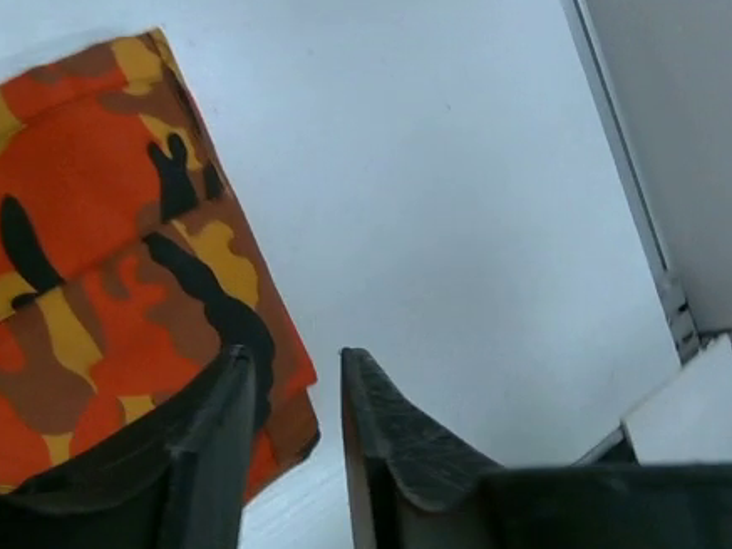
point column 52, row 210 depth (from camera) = 30.7 centimeters
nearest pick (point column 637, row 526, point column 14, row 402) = Point column 637, row 526
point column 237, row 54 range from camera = 42.0 centimeters
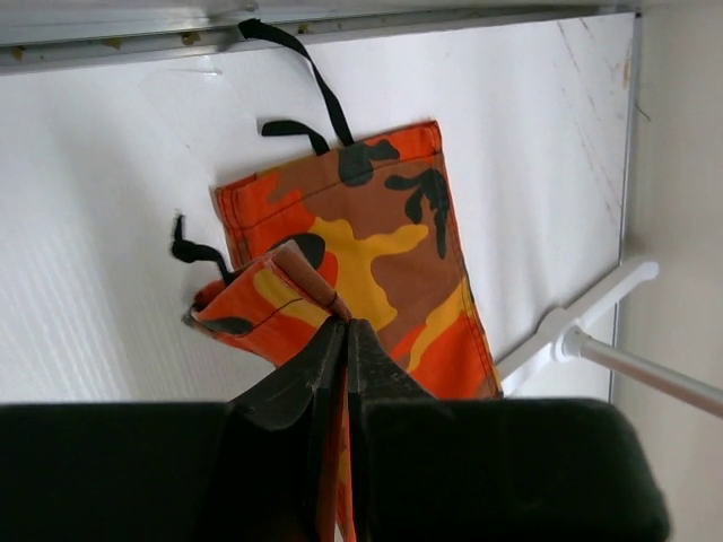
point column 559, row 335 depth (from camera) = 47.7 centimeters
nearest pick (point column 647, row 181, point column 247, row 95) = Point column 247, row 95
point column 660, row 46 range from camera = 48.0 centimeters
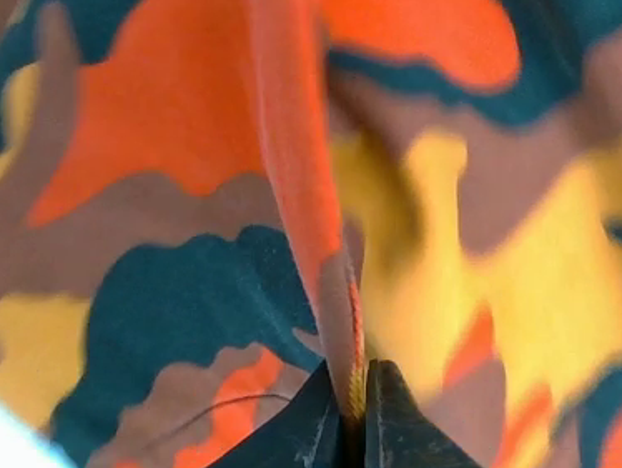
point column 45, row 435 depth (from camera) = 22.4 centimeters
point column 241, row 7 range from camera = 18.6 centimeters
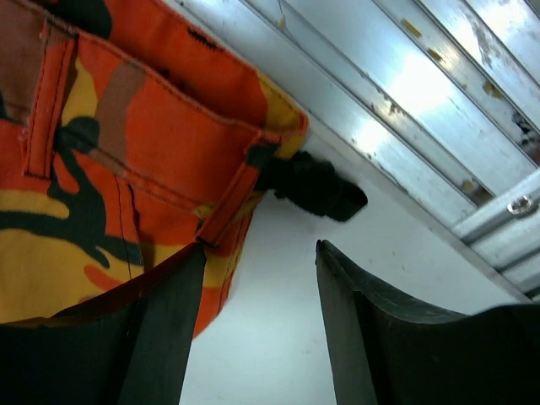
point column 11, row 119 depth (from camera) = 13.2 centimeters
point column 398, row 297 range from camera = 8.4 centimeters
